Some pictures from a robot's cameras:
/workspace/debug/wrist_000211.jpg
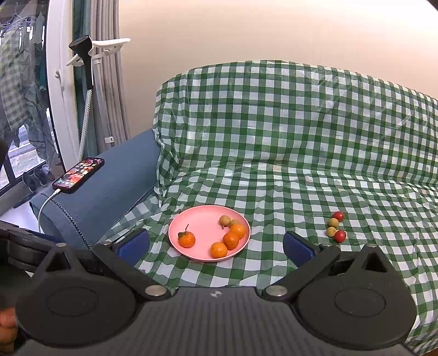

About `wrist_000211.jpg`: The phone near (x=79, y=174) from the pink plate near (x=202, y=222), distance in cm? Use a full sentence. Between the phone near (x=79, y=174) and the pink plate near (x=202, y=222), the distance is 35.3 cm.
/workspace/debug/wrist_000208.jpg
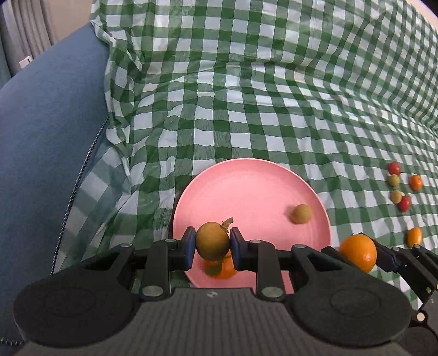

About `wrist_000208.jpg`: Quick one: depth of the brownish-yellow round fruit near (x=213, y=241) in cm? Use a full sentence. The photo places the brownish-yellow round fruit near (x=213, y=241) at a depth of 13.1 cm.
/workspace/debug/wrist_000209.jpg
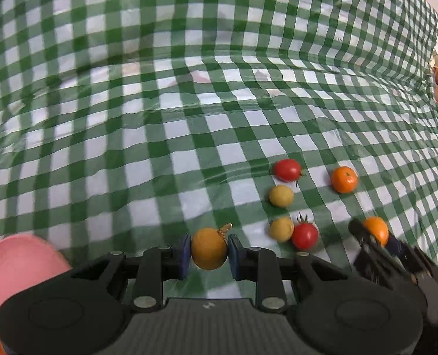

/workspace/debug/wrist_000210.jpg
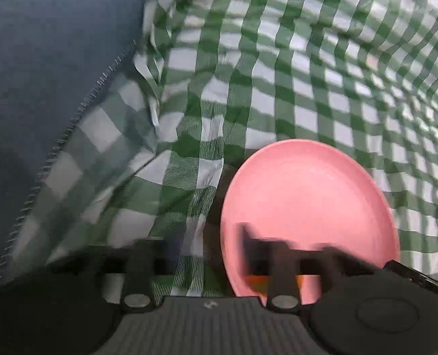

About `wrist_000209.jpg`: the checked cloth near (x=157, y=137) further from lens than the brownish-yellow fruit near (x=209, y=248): yes
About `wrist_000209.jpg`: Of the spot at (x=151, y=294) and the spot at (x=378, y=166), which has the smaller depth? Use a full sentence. Between the spot at (x=151, y=294) and the spot at (x=378, y=166), the one that comes first in depth is the spot at (x=151, y=294).
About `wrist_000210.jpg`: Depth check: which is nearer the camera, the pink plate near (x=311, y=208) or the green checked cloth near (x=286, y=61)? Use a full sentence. When the pink plate near (x=311, y=208) and the green checked cloth near (x=286, y=61) are compared by distance to the camera, the closer is the pink plate.
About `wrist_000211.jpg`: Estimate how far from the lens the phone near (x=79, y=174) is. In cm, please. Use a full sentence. From where the picture was taken, the phone near (x=79, y=174) is about 43.4 cm away.
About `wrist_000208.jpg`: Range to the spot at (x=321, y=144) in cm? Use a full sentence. The camera sees the spot at (x=321, y=144) at a depth of 34.3 cm.
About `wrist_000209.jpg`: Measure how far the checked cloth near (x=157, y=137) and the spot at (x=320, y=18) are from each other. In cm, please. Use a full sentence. Measured in 3D, the distance from the checked cloth near (x=157, y=137) to the spot at (x=320, y=18) is 46.6 cm.
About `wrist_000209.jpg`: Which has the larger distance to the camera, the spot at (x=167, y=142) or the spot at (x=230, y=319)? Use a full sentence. Between the spot at (x=167, y=142) and the spot at (x=230, y=319), the more distant from the lens is the spot at (x=167, y=142).
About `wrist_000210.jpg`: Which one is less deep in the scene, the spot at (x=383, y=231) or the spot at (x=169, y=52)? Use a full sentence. For the spot at (x=383, y=231) versus the spot at (x=169, y=52), closer to the camera is the spot at (x=383, y=231).
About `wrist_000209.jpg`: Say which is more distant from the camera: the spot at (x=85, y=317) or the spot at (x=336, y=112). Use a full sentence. In terms of distance to the camera, between the spot at (x=85, y=317) and the spot at (x=336, y=112) the larger belongs to the spot at (x=336, y=112).
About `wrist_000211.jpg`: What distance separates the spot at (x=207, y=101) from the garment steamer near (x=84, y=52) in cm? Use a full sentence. In the real scene, the spot at (x=207, y=101) and the garment steamer near (x=84, y=52) are separated by 60.9 cm, point to point.
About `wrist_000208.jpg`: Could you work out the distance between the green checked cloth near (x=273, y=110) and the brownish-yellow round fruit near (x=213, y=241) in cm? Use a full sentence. Going straight from the green checked cloth near (x=273, y=110) to the brownish-yellow round fruit near (x=213, y=241) covers 33.3 cm.
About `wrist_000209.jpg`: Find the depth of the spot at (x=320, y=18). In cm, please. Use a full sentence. In camera coordinates, the spot at (x=320, y=18) has a depth of 37.0 cm.
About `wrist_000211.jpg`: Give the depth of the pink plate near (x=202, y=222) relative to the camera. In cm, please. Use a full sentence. From the lens, the pink plate near (x=202, y=222) is about 54.5 cm away.
